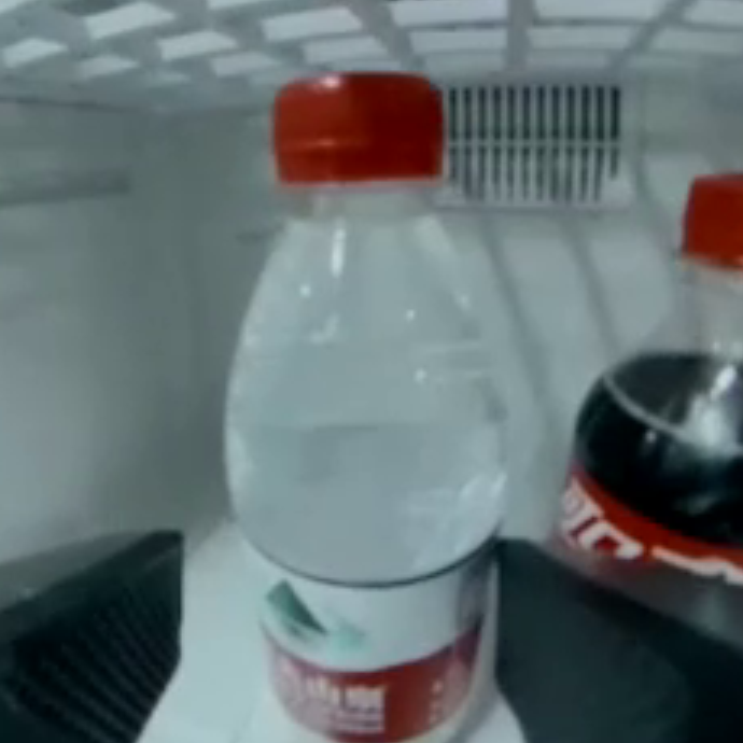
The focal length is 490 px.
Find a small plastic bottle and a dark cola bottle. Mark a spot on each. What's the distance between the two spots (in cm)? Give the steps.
Small plastic bottle: at (366, 424), depth ≈ 8.2 cm
Dark cola bottle: at (709, 460), depth ≈ 7.4 cm
Gap across the image ≈ 6.4 cm
Depth gap = 8.2 − 7.4 = 0.8 cm
Total distance = √(gap across the image² + depth gap²) = √(6.4² + 0.8²) = 6.4 cm
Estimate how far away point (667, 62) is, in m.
0.130
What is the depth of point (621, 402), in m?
0.092
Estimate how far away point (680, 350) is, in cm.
8.6
